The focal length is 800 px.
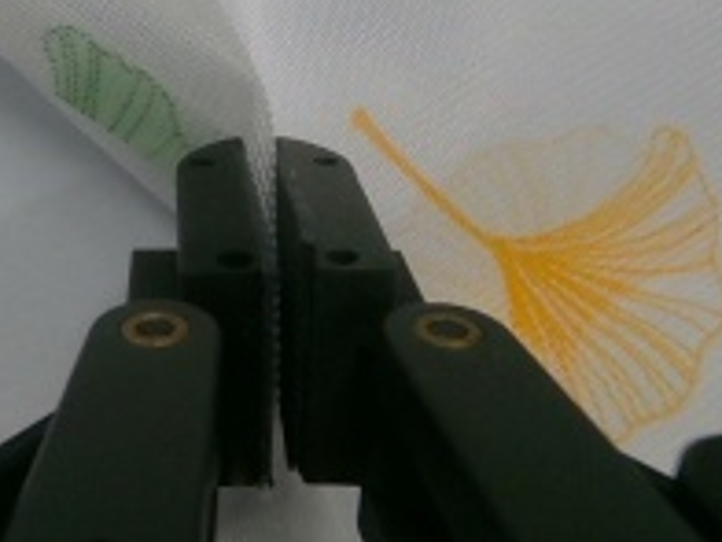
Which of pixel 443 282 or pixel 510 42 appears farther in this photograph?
pixel 510 42

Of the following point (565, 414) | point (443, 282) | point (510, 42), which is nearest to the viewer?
point (565, 414)

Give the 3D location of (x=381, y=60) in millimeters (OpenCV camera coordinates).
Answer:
(3, -34, 129)

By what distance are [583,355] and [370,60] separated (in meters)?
0.054

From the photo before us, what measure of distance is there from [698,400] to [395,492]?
0.066 meters

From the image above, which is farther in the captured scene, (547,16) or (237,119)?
(547,16)

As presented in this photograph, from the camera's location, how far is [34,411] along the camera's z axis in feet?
0.323

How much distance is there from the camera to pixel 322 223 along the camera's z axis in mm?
86

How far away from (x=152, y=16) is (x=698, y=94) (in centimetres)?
9.1

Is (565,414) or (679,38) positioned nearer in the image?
(565,414)

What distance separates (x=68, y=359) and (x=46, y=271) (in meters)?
0.013

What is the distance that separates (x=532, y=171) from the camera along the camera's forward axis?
13.0 centimetres

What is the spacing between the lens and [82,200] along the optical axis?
3.95 inches

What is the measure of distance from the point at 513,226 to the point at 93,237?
6.2 centimetres

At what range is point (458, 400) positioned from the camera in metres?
0.067

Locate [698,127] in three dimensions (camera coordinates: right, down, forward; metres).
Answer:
(0.053, -0.023, 0.140)

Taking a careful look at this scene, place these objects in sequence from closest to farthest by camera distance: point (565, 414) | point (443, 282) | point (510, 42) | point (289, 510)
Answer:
point (565, 414)
point (289, 510)
point (443, 282)
point (510, 42)

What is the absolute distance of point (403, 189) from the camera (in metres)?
0.123

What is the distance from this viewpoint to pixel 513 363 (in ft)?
0.239

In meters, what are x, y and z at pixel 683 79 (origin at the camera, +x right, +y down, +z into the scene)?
(0.052, -0.032, 0.142)

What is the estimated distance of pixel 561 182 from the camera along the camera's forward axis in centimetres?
13.0

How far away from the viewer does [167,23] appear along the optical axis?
105mm
